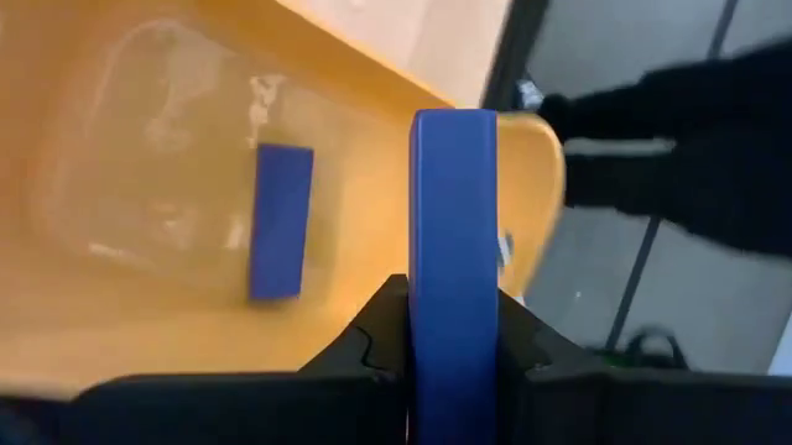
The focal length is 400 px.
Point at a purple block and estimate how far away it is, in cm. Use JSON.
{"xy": [454, 247], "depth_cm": 7.0}
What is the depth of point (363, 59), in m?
0.167
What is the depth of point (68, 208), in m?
0.167
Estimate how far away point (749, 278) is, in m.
1.923
